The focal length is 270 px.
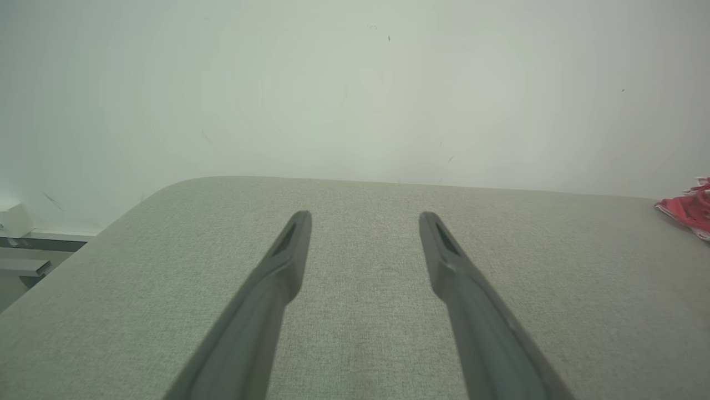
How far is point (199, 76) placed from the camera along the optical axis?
0.566m

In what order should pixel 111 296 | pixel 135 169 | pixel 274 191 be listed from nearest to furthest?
pixel 111 296 < pixel 274 191 < pixel 135 169

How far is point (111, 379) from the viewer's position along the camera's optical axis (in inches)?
7.00

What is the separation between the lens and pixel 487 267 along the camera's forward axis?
28.3 cm

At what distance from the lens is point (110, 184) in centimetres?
67.3

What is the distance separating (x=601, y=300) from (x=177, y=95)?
0.778 metres

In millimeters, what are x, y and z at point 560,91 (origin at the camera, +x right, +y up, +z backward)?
(461, 224, -585)

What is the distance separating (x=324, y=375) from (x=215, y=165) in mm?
592

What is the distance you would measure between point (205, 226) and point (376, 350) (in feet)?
0.835

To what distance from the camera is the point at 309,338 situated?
21.1cm

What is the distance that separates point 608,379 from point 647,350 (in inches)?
2.34

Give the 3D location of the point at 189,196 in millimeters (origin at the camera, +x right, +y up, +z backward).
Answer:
(-253, -8, -414)

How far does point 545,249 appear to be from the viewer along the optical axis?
31.7 cm

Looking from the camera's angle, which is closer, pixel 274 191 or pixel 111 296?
pixel 111 296

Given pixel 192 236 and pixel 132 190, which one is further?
pixel 132 190

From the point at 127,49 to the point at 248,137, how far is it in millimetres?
299

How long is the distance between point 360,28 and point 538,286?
0.525 metres

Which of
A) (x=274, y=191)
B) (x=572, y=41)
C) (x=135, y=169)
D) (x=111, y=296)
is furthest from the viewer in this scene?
(x=135, y=169)

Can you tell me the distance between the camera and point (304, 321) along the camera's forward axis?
223mm

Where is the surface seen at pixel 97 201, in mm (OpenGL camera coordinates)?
(-686, -26, -696)

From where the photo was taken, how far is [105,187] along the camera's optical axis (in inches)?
26.66

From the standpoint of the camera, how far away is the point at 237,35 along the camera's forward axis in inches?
21.00

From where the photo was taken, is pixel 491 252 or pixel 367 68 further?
pixel 367 68
